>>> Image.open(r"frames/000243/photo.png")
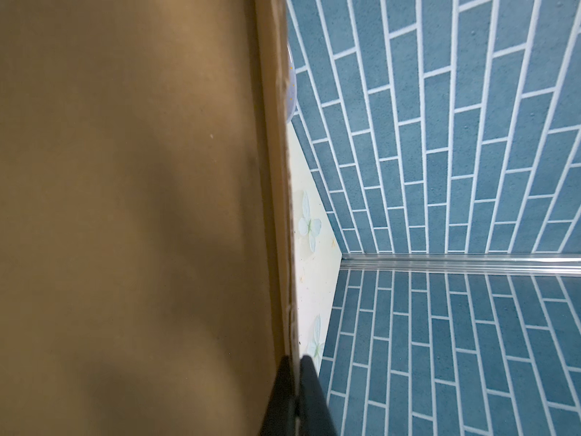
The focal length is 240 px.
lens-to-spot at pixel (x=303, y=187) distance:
0.501 m
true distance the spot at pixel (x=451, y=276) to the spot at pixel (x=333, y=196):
0.365 m
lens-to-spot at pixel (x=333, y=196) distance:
0.595 m
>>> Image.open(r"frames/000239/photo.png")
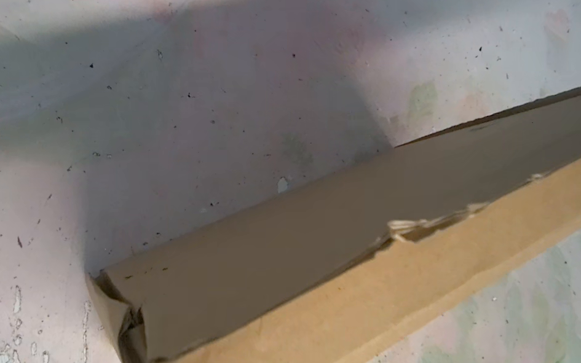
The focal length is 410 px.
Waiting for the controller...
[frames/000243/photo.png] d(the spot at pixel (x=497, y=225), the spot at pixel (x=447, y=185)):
0.151 m
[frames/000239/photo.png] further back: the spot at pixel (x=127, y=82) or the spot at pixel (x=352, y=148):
The spot at pixel (x=352, y=148)
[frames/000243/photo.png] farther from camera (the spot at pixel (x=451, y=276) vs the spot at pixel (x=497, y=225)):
The spot at pixel (x=451, y=276)
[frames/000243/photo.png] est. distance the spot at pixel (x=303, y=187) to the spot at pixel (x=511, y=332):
0.519 m
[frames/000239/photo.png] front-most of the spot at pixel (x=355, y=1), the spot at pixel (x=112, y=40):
The spot at pixel (x=112, y=40)
